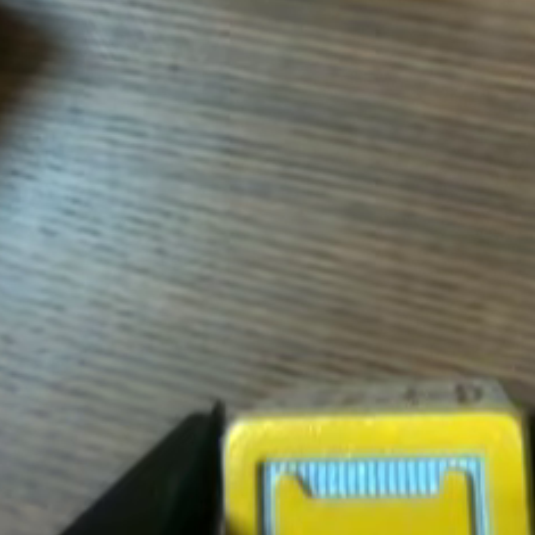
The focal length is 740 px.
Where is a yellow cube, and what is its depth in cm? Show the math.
Location: (379, 499)
Endpoints: (226, 486), (529, 486)
Apparent size = 529 - 226 = 303 px
Real size ≈ 3.0 cm
Depth = focal length · real size / apparent size = 740 · 3.0 / 303 = 7.3 cm
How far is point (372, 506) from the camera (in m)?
0.073
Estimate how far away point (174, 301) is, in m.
0.107
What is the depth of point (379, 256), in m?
0.105
